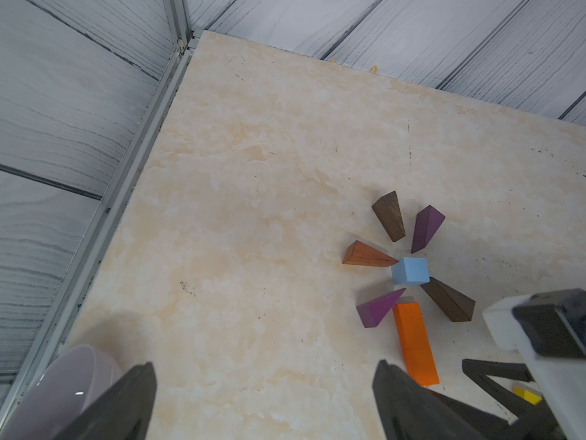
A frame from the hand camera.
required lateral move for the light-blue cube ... right
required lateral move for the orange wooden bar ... right
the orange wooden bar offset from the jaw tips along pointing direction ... 13.7 cm
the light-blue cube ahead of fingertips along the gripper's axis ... 19.4 cm
